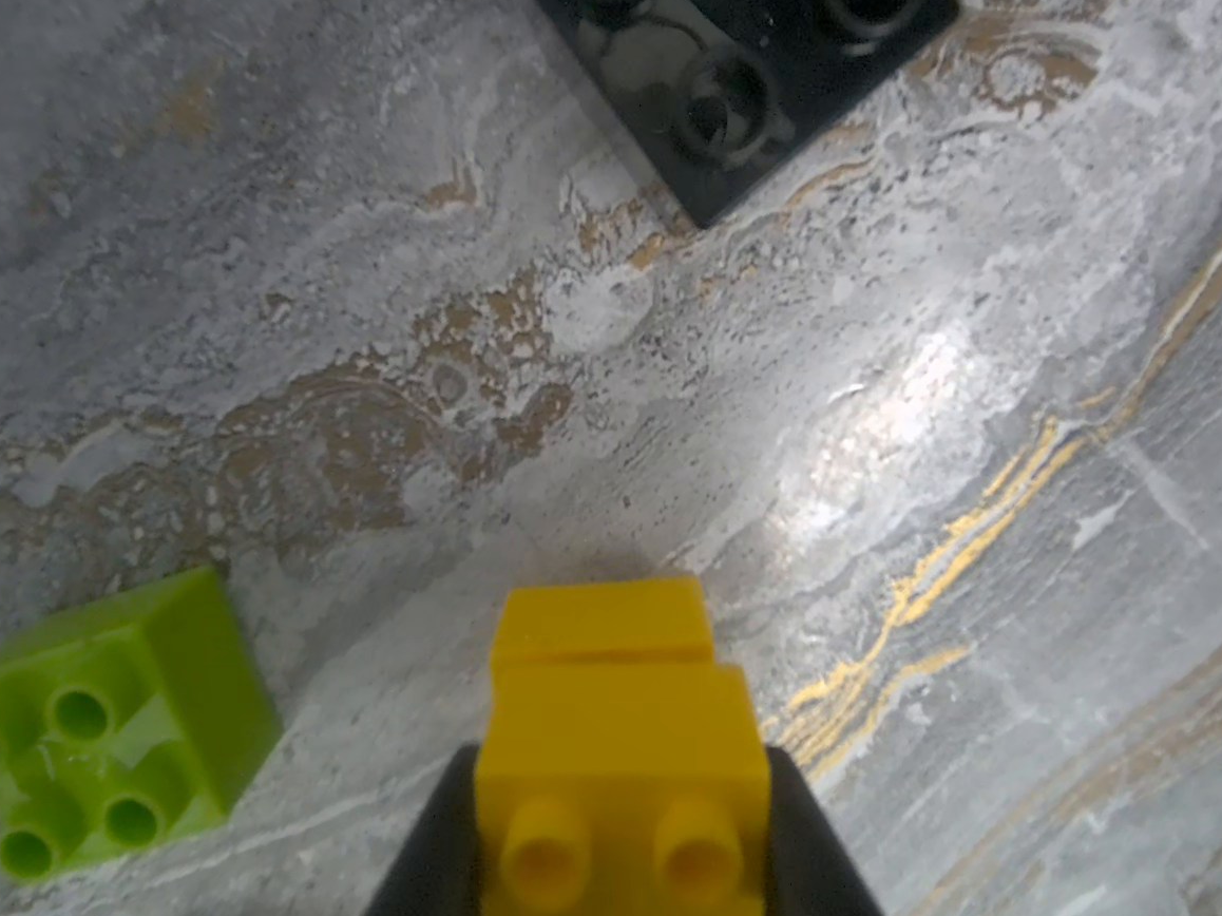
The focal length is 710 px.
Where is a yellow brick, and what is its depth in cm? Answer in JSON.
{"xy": [625, 764], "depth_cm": 7.5}
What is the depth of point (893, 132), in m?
0.10
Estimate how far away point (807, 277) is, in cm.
10.3
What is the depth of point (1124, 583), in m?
0.11
